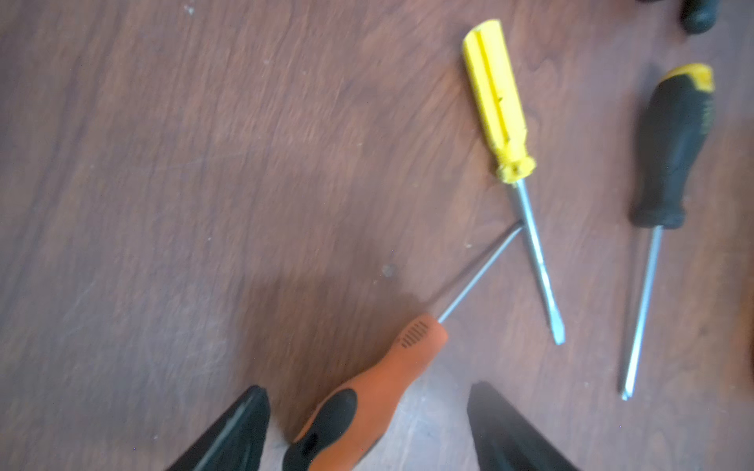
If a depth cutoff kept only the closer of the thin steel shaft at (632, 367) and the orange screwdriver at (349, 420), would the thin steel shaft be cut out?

yes

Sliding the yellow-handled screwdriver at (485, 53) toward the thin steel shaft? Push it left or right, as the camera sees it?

right

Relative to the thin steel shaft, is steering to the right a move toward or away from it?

toward

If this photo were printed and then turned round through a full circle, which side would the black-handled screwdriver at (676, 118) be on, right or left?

right

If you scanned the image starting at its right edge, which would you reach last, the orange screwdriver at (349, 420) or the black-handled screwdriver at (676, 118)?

the orange screwdriver

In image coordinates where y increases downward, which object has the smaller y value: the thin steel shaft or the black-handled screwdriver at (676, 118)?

the black-handled screwdriver

